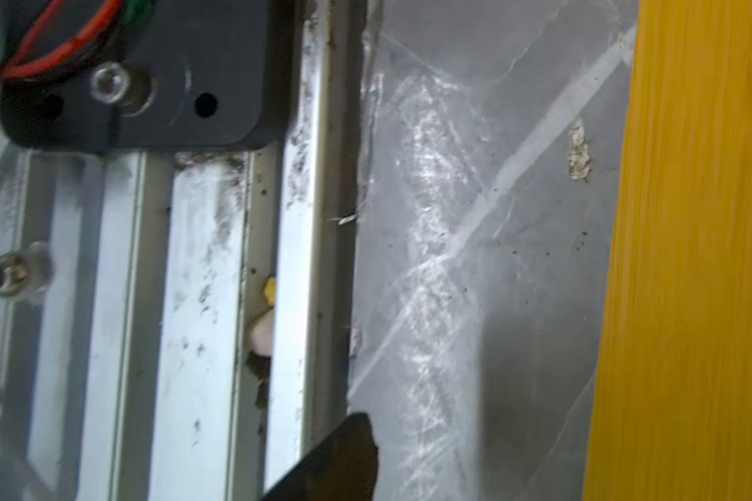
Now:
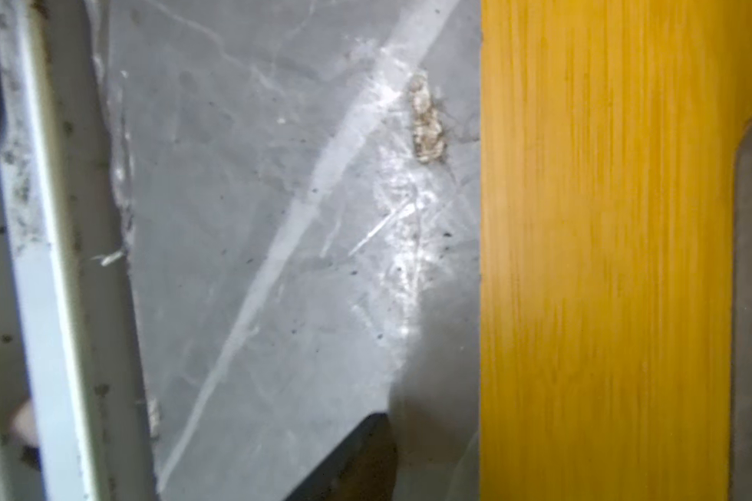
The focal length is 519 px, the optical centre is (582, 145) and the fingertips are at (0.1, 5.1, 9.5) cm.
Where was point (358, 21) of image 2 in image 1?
[541, 79]
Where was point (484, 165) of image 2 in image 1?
[620, 188]
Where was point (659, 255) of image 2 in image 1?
[737, 266]
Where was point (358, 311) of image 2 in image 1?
[514, 281]
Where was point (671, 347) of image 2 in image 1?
[741, 333]
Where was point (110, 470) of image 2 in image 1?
[316, 376]
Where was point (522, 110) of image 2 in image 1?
[651, 152]
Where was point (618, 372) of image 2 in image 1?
[701, 347]
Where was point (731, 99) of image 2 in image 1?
out of view
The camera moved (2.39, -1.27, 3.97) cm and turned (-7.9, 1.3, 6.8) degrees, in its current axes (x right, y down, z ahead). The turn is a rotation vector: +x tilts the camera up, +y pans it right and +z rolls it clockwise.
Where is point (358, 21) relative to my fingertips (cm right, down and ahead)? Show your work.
Match in image 1: (541, 79)
Lens distortion: small
Without the rotation = (541, 79) rotated by (7.9, -1.3, -6.8) degrees = (516, 11)
Shift in x = 516 - 358 = 158 px
Pixels from centre = 516 - 582 = -66 px
Depth = (focal length * move right - pixels from centre * move ahead) / shift = (519 * 2.39 - (-66) * 3.97) / 158 = (1240.41 - (-262.02)) / 158 = 1502.43 / 158 = 9.5 cm
Right of the camera ~ -4.1 cm
Down from the camera ~ -2.1 cm
Offset = (right, down, depth) - fingertips = (-4.1, -2.1, 9.5) - (0.1, 5.1, 9.5) = (-4.2, -7.2, 0.0) cm
Would closing now pinch that exact spot? no
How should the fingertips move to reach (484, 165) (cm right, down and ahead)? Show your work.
Match in image 1: (620, 188)
Lens distortion: small
Without the rotation = (620, 188) rotated by (7.9, -1.3, -6.8) degrees = (609, 112)
Shift in x = 609 - 484 = 125 px
Pixels from centre = 609 - 582 = 27 px
Depth = (focal length * move right - pixels from centre * move ahead) / shift = (519 * 2.39 - 27 * 3.97) / 125 = (1240.41 - 107.19) / 125 = 1133.22 / 125 = 9.1 cm
Right of the camera = (x - centre x) * depth / focal length = (484 - 582) * 9.1 / 519 = -1.7 cm
Down from the camera = (y - centre y) * depth / focal length = (165 - 145) * 9.1 / 519 = 0.4 cm
Offset = (right, down, depth) - fingertips = (-1.7, 0.4, 9.1) - (0.1, 5.1, 9.5) = (-1.8, -4.7, -0.4) cm
Would closing now pinch that exact spot? no
